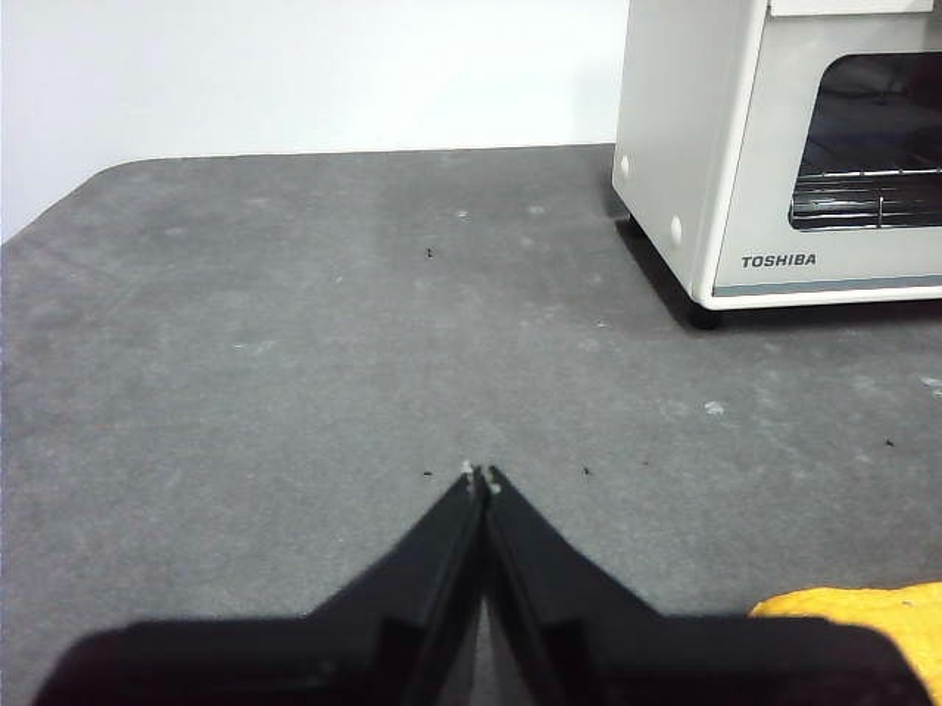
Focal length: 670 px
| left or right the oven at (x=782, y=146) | Right. |
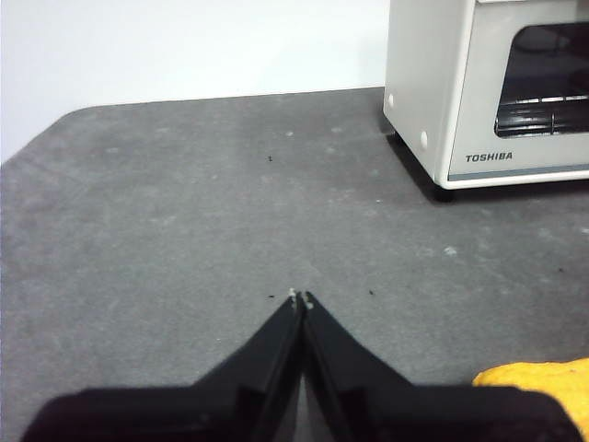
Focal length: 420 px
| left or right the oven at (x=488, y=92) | Right. |
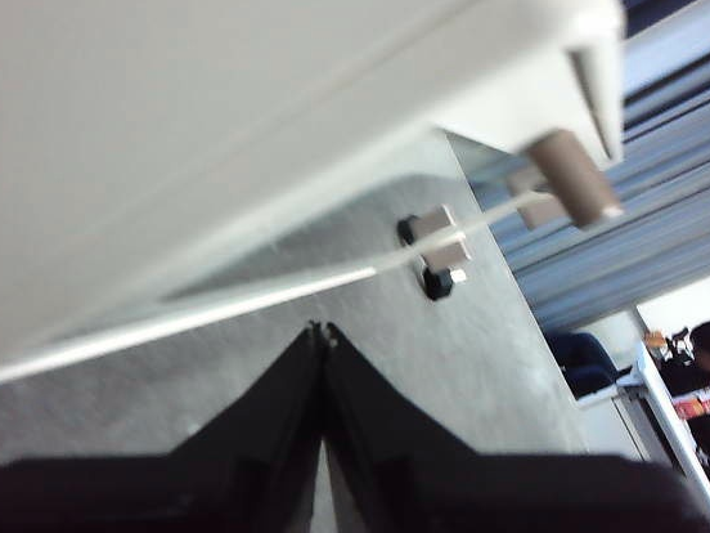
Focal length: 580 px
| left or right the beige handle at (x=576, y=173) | Right. |
